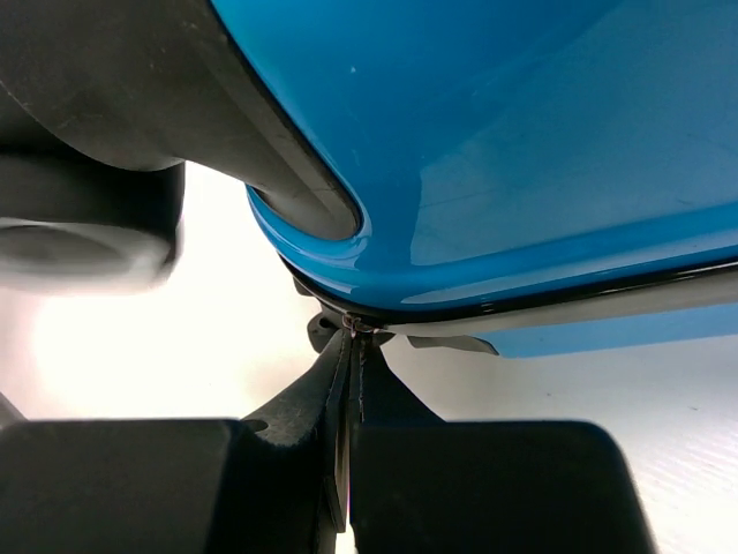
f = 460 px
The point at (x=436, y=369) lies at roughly 263 mm from the camera.
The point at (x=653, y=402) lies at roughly 212 mm from the camera.
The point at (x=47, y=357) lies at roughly 434 mm from the camera.
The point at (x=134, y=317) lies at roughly 395 mm from the camera.
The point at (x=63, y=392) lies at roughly 405 mm from the camera.
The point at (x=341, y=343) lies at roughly 130 mm from the camera.
